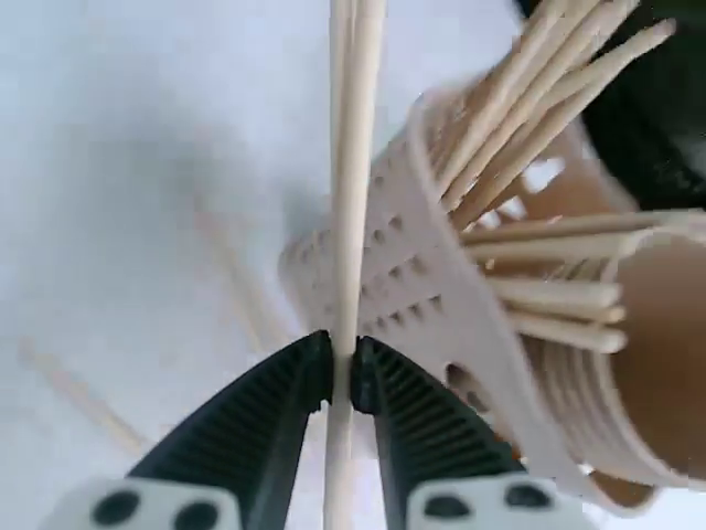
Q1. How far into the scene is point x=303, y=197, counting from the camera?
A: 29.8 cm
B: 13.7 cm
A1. A

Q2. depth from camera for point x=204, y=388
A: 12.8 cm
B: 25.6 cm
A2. B

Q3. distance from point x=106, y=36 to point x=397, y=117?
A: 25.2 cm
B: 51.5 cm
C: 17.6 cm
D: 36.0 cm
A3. C

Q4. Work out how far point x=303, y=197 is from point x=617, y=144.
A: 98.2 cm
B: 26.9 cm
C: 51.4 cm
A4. C

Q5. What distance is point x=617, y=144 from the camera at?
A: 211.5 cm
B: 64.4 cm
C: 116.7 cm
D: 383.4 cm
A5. B

